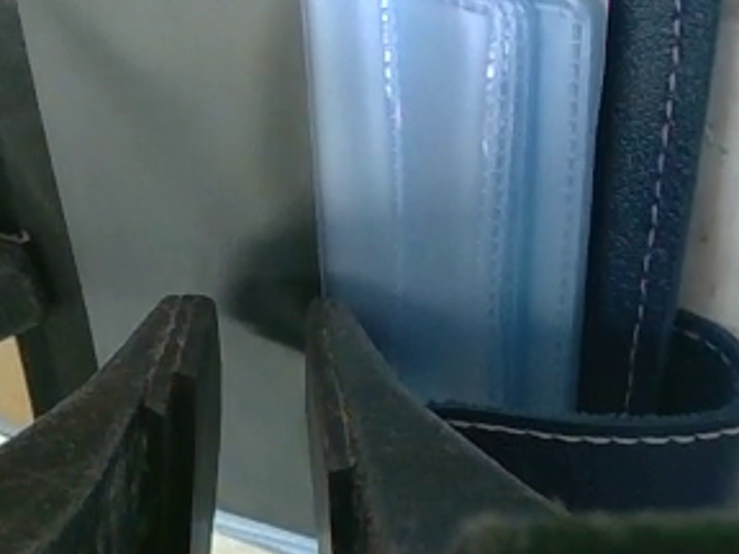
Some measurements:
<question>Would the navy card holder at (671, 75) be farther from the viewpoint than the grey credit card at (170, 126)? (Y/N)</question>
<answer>N</answer>
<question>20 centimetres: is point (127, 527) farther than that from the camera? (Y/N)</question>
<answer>N</answer>
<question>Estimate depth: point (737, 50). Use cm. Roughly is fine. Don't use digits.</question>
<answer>twelve centimetres</answer>
